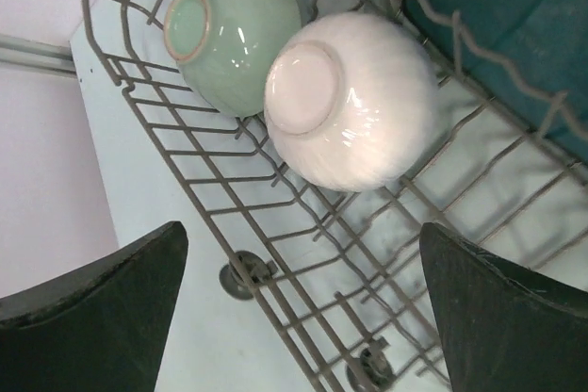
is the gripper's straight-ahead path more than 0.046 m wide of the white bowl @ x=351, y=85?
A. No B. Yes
A.
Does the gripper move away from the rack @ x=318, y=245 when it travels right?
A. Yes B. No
B.
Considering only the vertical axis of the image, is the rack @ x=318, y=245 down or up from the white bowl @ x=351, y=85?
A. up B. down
B.
